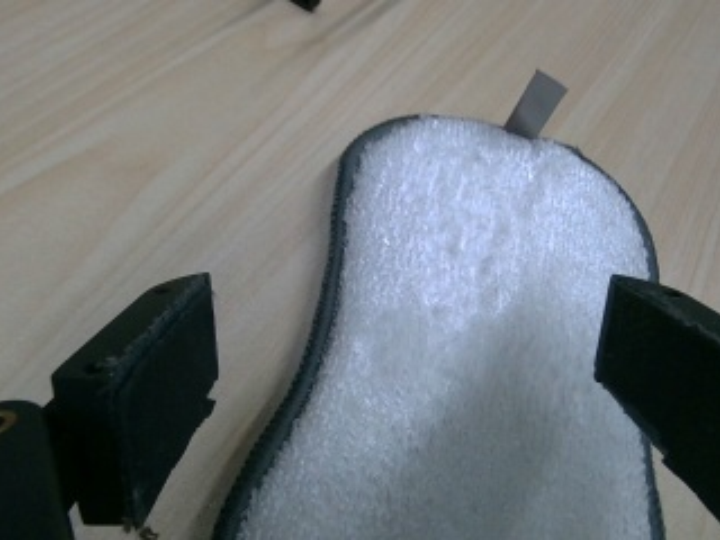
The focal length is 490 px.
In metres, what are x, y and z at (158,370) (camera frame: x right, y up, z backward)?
(-0.030, -0.015, -0.072)

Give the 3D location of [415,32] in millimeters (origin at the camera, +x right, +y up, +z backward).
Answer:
(22, 93, -190)

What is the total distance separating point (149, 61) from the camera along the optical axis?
0.544ft

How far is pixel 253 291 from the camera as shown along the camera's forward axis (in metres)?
0.135

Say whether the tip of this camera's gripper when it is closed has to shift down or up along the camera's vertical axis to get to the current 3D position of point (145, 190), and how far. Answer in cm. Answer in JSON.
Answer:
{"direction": "up", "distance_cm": 3.1}

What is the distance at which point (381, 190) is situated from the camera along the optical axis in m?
0.149

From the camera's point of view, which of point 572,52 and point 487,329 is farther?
point 572,52

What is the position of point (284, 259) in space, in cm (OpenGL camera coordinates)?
(-2.2, 0.3, -14.0)

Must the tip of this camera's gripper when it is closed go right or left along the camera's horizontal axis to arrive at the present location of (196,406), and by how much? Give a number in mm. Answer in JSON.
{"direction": "left", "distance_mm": 39}

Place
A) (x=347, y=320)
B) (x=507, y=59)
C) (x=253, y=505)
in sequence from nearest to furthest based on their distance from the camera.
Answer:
(x=253, y=505) < (x=347, y=320) < (x=507, y=59)

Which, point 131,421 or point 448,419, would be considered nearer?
point 131,421

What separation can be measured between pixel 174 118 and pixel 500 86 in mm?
117

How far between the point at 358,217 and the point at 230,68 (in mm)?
74

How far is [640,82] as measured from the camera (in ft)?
0.640

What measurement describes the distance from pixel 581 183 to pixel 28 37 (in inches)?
7.53

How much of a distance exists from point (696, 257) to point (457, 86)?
0.101 m

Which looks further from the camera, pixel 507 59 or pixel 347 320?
pixel 507 59

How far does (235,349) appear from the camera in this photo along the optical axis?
12.8 centimetres

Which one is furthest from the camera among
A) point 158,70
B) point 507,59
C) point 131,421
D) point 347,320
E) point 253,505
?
point 507,59

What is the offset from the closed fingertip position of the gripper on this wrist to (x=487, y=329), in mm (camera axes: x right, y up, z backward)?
(24, -9, -21)

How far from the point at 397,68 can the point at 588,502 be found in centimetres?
15.1

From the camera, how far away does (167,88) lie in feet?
0.530

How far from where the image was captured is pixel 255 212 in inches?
5.74

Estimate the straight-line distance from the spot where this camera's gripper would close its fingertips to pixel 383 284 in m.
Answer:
0.023

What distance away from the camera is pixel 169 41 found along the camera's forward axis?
0.561 feet

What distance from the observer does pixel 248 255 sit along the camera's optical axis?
0.139 meters
